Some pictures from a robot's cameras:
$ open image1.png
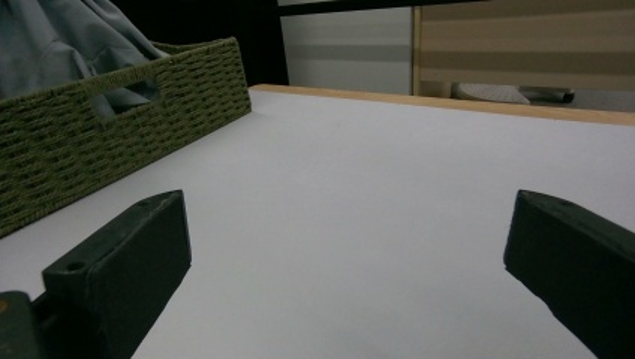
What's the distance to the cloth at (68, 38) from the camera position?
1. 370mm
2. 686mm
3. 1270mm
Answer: 1
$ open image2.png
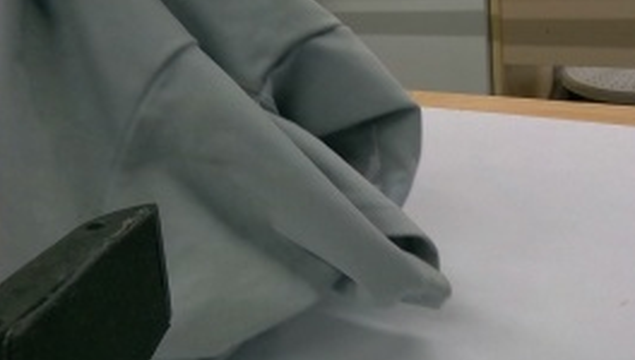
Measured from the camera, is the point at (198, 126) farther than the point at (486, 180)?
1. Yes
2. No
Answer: 2
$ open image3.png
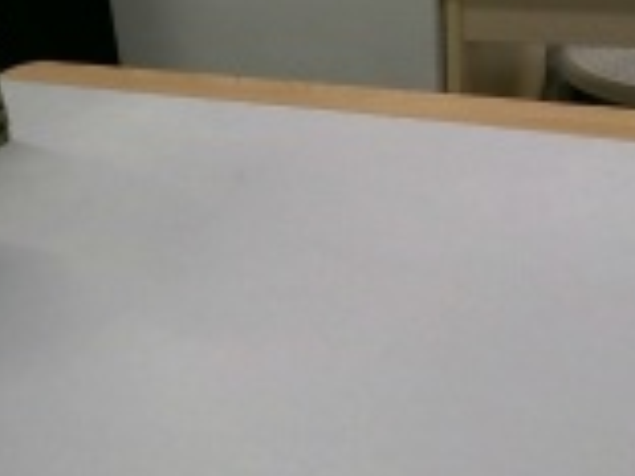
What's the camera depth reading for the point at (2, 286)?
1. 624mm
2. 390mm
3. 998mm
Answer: 2
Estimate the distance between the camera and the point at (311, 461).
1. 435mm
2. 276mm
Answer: 2
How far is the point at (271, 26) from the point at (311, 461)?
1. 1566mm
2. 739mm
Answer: 1
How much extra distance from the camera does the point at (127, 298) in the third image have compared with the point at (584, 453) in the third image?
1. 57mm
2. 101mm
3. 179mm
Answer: 2
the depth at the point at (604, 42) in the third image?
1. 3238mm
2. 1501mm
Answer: 2
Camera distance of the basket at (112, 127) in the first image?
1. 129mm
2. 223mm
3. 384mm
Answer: 3
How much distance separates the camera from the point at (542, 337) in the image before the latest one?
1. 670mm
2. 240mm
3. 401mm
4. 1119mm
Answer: 2
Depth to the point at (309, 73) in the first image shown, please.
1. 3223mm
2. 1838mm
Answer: 2
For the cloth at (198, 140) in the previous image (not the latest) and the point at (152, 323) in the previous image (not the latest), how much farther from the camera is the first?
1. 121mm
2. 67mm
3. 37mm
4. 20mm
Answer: 1
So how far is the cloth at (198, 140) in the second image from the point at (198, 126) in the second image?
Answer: 6mm
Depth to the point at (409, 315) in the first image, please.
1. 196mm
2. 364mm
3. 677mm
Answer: 1
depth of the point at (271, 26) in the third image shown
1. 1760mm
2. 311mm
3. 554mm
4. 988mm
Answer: 1
